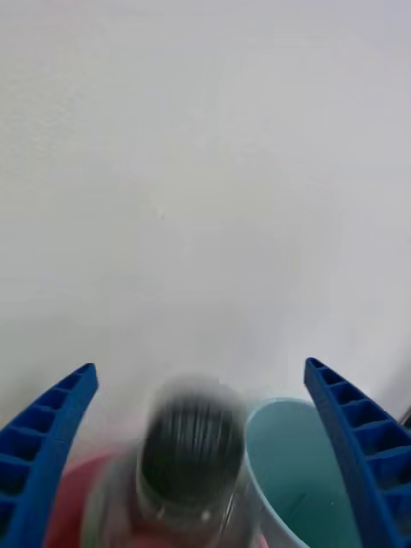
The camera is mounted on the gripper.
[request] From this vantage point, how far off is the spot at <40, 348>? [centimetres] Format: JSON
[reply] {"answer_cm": 18.8}
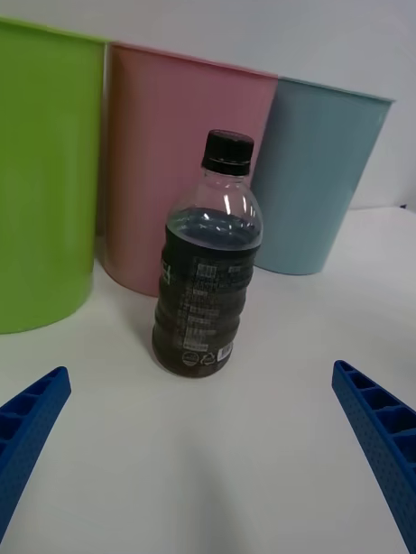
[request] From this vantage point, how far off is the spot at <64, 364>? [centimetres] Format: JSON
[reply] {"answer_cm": 27.5}
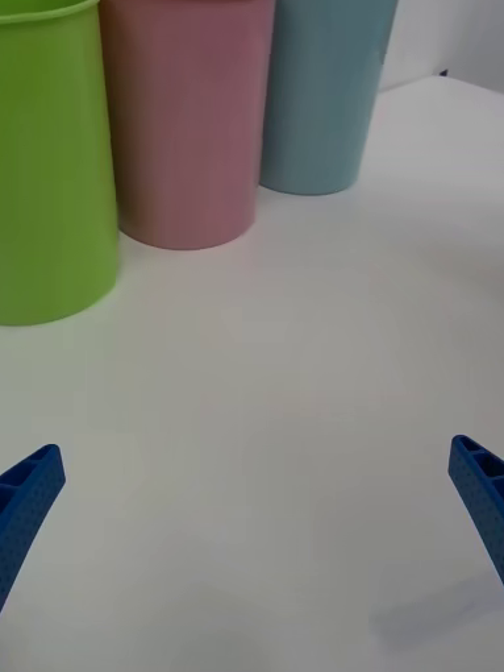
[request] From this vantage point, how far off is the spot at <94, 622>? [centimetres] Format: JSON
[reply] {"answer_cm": 25.7}
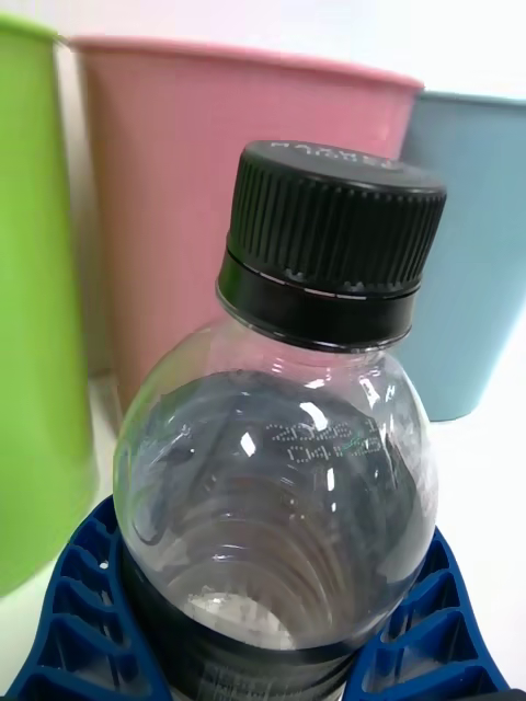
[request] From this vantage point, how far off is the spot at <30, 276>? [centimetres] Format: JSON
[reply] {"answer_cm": 15.3}
